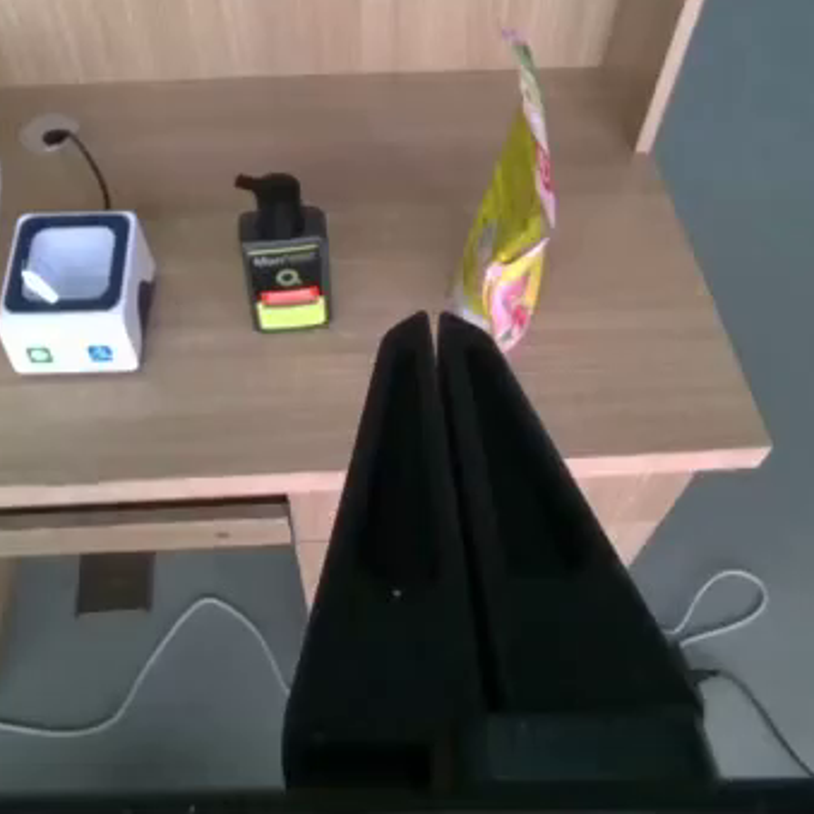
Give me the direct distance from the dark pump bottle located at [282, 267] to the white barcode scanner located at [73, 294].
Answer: 15.7 cm
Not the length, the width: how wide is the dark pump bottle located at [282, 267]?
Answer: 6.1 cm
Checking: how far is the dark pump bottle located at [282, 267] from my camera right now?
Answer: 57.0 cm
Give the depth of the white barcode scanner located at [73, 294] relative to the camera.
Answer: 58.2 cm
